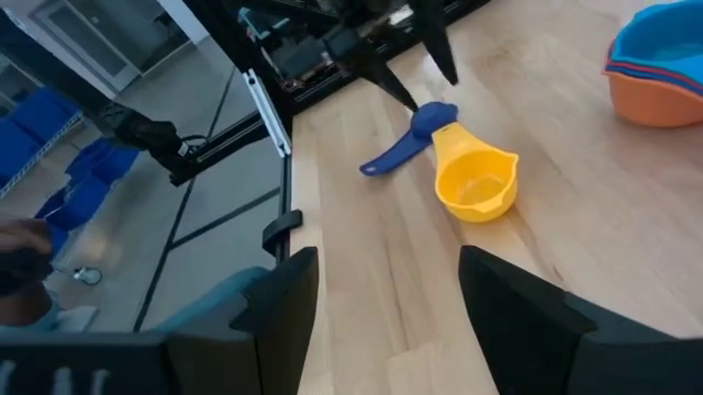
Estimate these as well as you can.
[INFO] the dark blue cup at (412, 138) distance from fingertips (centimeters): 32.0
